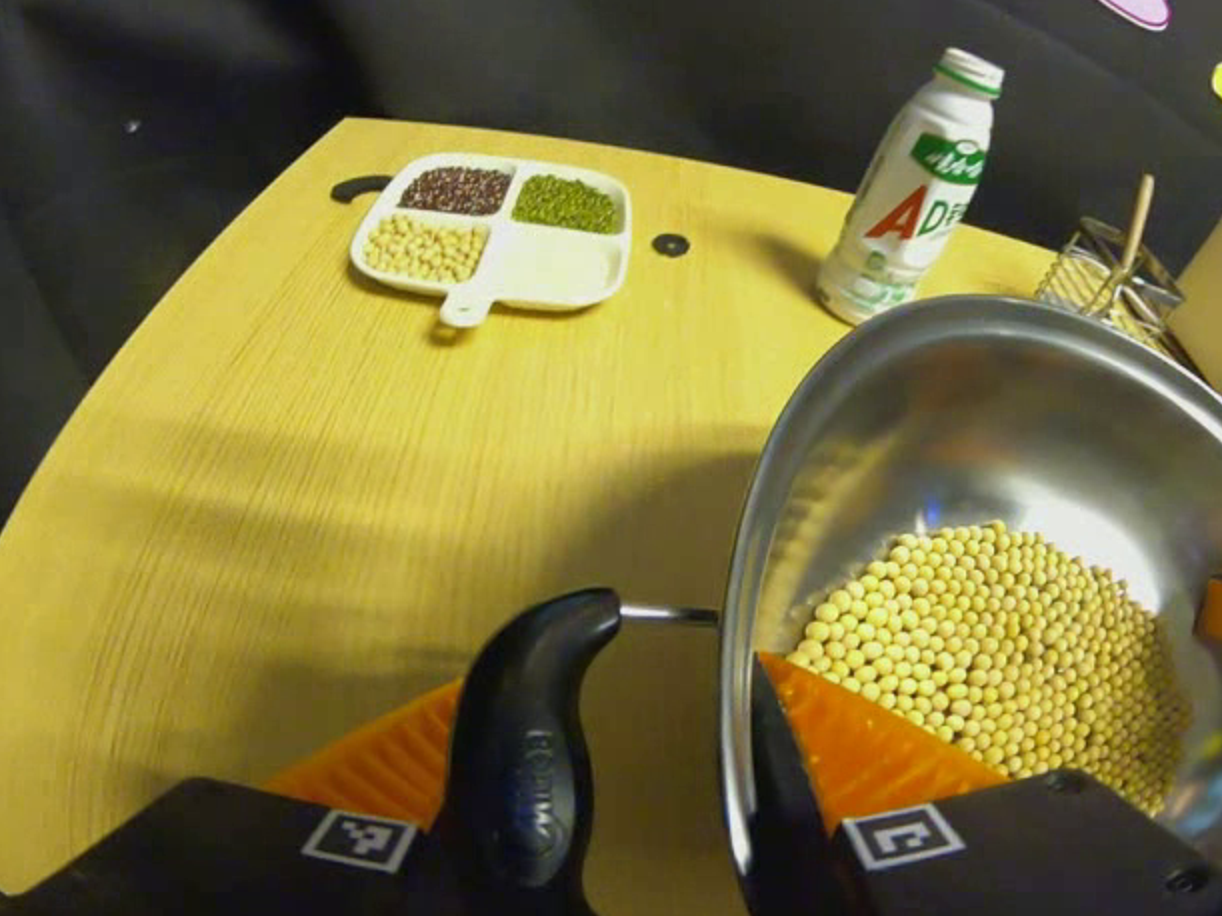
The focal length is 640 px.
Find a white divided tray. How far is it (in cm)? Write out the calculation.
Pixel: (547, 267)
Edge pixels: (357, 232), (629, 253)
Apparent size = √((629 - 357)² + (253 - 232)²) = 273 px
Actual size ≈ 16.1 cm
Depth = focal length · actual size / apparent size = 640 · 16.1 / 273 = 37.7 cm
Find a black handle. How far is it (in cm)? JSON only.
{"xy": [521, 787], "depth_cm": 7.4}
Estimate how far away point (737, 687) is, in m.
0.093
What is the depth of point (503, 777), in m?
0.076
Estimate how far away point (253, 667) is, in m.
0.173
